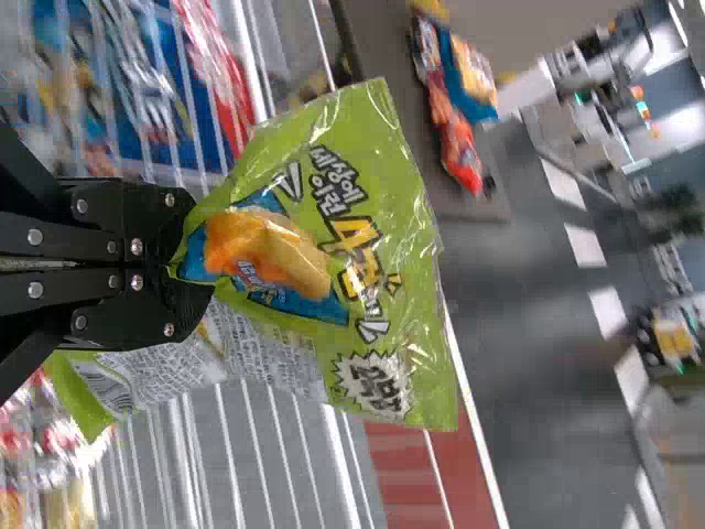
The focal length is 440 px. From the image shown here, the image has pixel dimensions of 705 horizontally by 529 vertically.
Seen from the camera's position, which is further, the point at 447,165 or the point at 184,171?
the point at 447,165

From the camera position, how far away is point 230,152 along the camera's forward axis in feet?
1.43

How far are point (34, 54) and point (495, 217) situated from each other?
1.22 meters

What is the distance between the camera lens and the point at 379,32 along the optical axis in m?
1.18

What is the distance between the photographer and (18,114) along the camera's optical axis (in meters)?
0.44

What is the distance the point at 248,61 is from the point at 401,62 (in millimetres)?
862

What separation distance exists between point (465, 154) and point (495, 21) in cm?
83.6

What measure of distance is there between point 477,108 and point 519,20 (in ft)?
1.81

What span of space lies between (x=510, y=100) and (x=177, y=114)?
223.7cm

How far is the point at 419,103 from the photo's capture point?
3.992 ft

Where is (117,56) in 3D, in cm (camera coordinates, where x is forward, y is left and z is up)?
(40.8, 22.8, 19.5)

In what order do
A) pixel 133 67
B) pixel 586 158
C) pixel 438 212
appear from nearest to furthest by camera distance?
pixel 133 67 < pixel 438 212 < pixel 586 158

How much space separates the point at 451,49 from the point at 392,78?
31.4 centimetres

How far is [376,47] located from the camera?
1.14 metres

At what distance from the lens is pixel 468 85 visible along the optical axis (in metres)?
1.32

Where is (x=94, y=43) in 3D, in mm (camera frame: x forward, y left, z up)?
(412, 252, 210)

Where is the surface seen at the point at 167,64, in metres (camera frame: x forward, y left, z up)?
(0.416, 0.183, 0.191)

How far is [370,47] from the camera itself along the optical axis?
43.85 inches

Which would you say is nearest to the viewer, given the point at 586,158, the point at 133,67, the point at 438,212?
the point at 133,67

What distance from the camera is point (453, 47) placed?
52.14 inches

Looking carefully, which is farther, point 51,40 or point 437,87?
point 437,87

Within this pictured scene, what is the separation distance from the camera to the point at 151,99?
41.1 centimetres

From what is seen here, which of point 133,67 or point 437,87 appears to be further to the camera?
point 437,87
